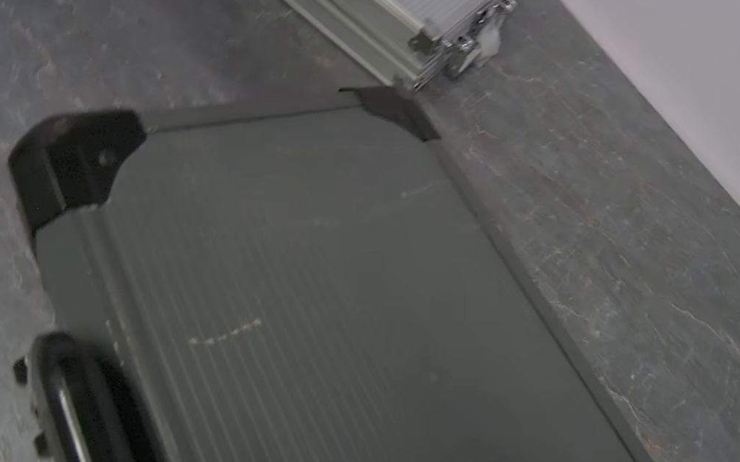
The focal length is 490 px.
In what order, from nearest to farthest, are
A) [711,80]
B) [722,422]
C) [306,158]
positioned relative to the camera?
[306,158] → [722,422] → [711,80]

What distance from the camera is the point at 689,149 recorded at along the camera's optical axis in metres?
0.571

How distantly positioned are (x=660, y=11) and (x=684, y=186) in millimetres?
188

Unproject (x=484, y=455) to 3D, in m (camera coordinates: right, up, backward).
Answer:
(0.044, -0.081, -0.186)

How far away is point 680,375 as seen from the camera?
0.399 meters

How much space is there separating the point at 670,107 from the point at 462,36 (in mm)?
298

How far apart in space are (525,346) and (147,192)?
17.2cm

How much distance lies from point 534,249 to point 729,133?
0.993 feet

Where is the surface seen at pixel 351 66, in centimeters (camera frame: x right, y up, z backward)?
(-1.8, 13.2, -44.3)

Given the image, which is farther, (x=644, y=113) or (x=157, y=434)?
(x=644, y=113)

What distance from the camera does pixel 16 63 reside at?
1.102 ft

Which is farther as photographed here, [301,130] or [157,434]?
[301,130]

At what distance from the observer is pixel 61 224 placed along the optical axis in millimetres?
161

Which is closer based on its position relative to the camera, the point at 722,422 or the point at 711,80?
the point at 722,422

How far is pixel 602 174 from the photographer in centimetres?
49.6

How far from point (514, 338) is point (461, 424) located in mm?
53

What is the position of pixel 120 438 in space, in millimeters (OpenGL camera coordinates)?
(-68, -53, -126)

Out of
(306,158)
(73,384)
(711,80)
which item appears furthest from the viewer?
(711,80)

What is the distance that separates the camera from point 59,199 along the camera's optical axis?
163 millimetres

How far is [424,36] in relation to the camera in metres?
0.399

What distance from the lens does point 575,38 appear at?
606 mm

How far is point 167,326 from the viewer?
0.156 meters

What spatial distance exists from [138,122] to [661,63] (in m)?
0.592
